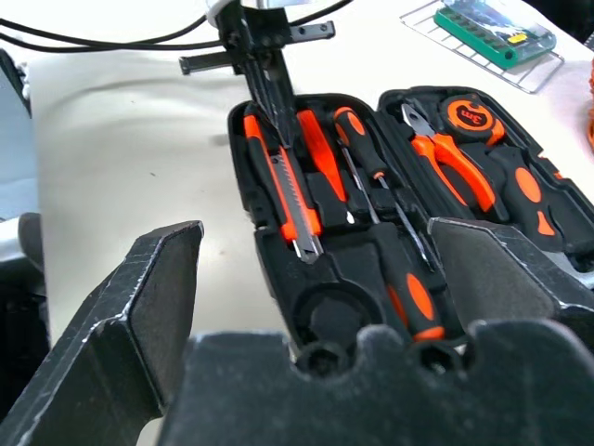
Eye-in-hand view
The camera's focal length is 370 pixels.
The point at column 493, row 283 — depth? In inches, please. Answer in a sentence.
The estimated depth of the point at column 493, row 283 from the camera is 2.9 in.
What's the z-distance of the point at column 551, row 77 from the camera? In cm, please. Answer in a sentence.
The camera is separated from the point at column 551, row 77 by 50.0 cm.
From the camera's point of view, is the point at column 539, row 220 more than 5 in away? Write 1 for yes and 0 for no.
1
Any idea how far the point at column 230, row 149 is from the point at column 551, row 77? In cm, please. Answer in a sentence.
The vector from the point at column 230, row 149 to the point at column 551, row 77 has a length of 46.4 cm.
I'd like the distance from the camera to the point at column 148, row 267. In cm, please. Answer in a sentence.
The distance between the lens and the point at column 148, row 267 is 6.7 cm.
